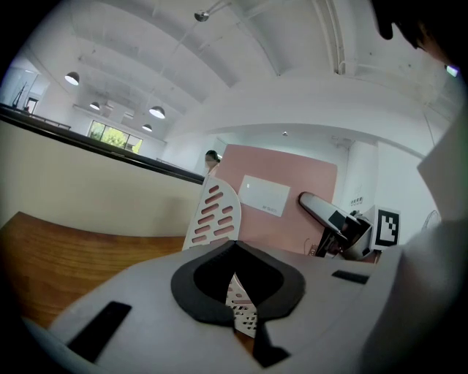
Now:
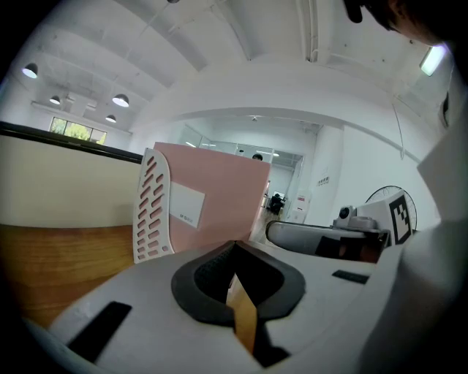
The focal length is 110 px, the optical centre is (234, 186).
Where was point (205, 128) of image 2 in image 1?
[235, 141]
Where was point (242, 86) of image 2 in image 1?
[274, 102]
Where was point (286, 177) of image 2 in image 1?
hidden
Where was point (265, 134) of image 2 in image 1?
[295, 149]
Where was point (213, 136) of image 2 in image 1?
hidden
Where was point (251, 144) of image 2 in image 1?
hidden
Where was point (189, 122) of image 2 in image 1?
[221, 135]
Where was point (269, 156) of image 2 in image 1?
hidden
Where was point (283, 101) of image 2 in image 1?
[316, 117]
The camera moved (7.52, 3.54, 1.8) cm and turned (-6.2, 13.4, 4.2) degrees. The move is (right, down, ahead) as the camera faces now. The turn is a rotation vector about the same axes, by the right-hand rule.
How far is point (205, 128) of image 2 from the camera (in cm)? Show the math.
In image 1: (235, 141)
Lens distortion: too large to triangulate
Depth by eye ~ 356.9 cm
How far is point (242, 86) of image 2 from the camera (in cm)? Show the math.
In image 1: (274, 102)
Lens distortion: too large to triangulate
Depth by eye ~ 151.5 cm
